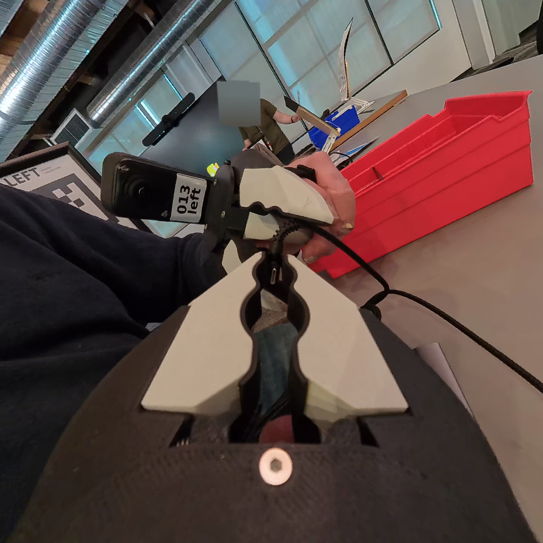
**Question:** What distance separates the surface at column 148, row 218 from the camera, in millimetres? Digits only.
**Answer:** 219

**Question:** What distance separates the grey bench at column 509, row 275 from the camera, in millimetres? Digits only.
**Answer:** 241

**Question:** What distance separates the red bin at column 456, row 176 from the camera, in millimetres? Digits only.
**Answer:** 318

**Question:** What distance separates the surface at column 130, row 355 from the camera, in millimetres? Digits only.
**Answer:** 76

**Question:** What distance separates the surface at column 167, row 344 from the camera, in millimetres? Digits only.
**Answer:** 79

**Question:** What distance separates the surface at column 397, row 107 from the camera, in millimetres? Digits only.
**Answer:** 1461

